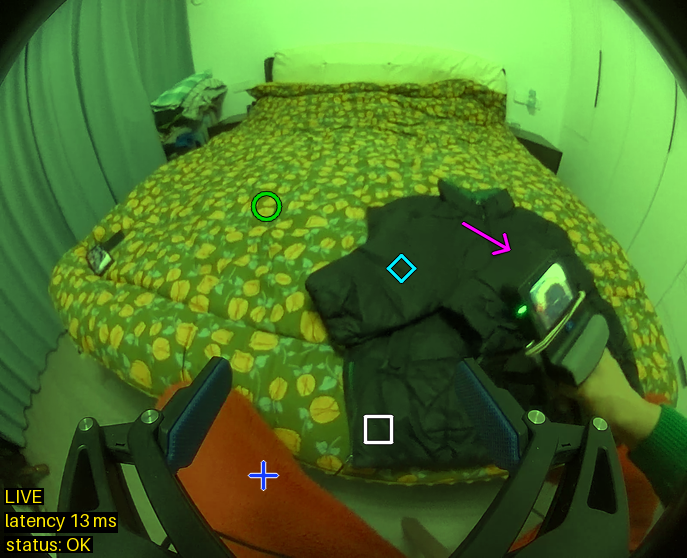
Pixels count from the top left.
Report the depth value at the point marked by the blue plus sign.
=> 198mm
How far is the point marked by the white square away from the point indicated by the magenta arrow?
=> 418mm
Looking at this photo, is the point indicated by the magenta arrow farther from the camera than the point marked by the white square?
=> yes
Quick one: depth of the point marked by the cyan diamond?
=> 380mm
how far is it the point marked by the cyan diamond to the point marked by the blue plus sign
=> 321mm
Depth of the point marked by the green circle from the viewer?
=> 613mm
